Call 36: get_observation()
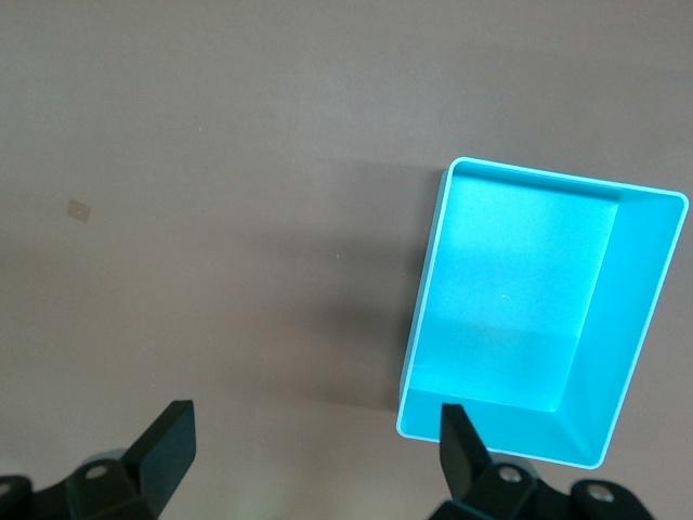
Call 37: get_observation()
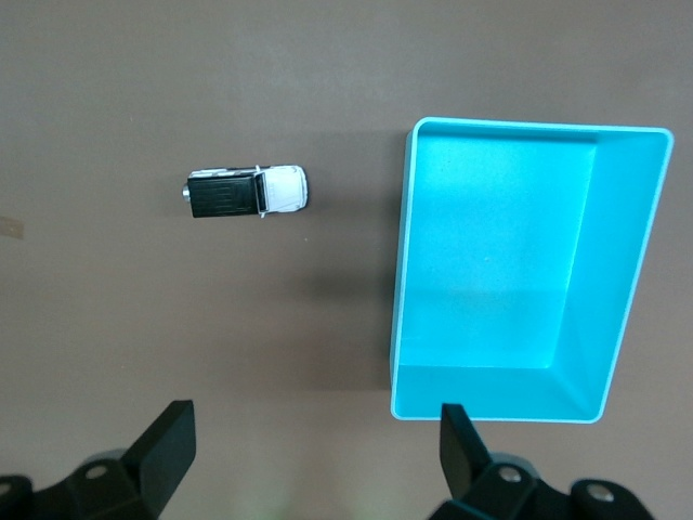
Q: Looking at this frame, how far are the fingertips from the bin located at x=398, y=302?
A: 28.6 cm.
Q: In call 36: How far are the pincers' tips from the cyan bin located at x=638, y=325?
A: 42.9 cm.
